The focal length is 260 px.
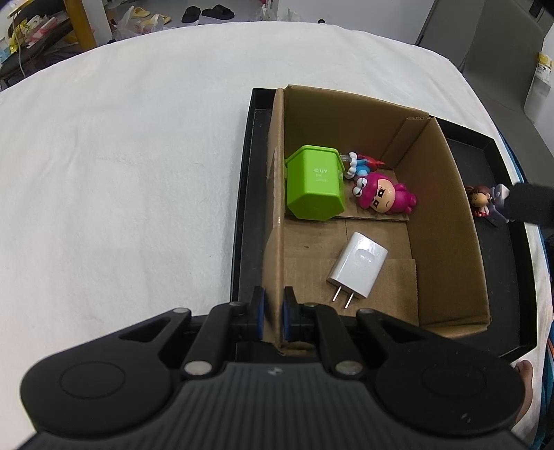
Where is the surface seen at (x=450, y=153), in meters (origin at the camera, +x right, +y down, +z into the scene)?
(0.159, -0.070, 0.187)

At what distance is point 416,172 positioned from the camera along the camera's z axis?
23.7 cm

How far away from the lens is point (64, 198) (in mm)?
259

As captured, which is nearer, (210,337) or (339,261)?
(210,337)

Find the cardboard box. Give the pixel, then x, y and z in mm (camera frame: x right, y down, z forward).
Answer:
(446, 222), at (153, -8, 194)

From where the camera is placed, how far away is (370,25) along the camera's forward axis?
112.4cm

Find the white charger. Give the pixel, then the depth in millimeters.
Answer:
(358, 265), 205 millimeters

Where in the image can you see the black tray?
[498, 277]

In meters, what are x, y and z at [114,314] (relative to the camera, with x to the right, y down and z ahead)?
(-0.160, 0.084, 0.216)

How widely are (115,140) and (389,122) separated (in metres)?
0.342

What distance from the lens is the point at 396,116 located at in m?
0.211

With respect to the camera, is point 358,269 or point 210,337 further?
point 358,269

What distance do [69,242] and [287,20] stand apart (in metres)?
1.452

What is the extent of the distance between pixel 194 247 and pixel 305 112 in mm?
166

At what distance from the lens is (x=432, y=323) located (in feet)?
0.652

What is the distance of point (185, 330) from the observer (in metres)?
0.082

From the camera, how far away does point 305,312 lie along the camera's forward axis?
0.105 m

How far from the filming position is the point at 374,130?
0.229 m

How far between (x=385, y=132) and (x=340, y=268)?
0.144 meters
